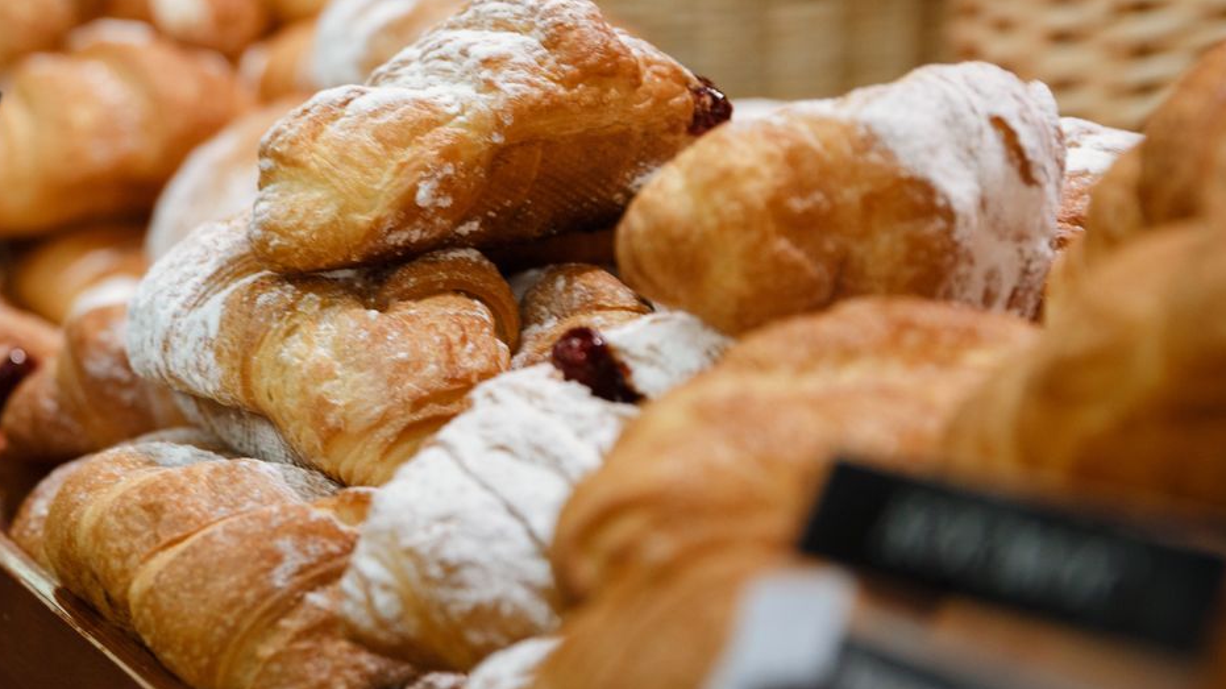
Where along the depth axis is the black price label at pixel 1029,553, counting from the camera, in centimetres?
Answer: About 55.4 centimetres
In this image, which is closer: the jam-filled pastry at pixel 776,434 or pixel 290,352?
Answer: The jam-filled pastry at pixel 776,434
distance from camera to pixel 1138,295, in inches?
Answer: About 24.4 inches
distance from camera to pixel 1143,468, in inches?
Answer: About 24.4 inches
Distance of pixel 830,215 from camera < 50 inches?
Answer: Yes
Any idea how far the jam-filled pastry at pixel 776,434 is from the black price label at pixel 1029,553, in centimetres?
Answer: About 11.2 centimetres
